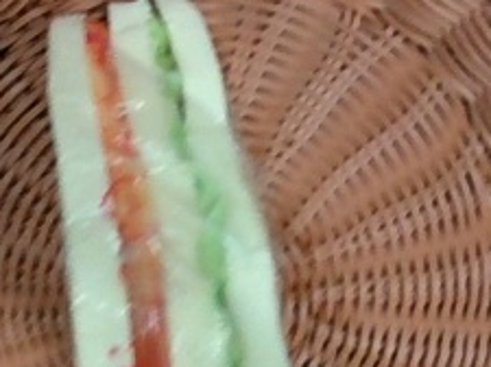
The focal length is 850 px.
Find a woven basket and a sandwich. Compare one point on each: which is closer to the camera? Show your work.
Woven basket: at (489, 180), depth ~ 28.3 cm
Sandwich: at (162, 256), depth ~ 20.0 cm
Comparison: 20.0 < 28.3
Closer: sandwich
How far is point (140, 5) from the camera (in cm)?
26.6
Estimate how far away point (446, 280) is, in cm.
28.5
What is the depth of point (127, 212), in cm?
20.9
